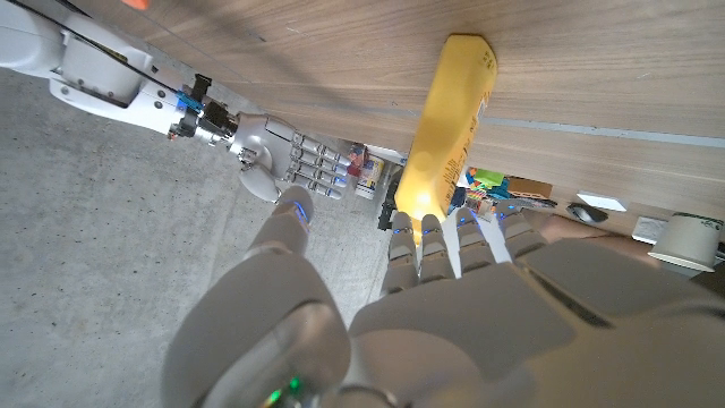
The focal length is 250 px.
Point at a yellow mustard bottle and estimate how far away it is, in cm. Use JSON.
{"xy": [448, 125], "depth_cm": 22.8}
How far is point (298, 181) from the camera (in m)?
0.438
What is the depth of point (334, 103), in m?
0.544
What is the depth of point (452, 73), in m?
0.224
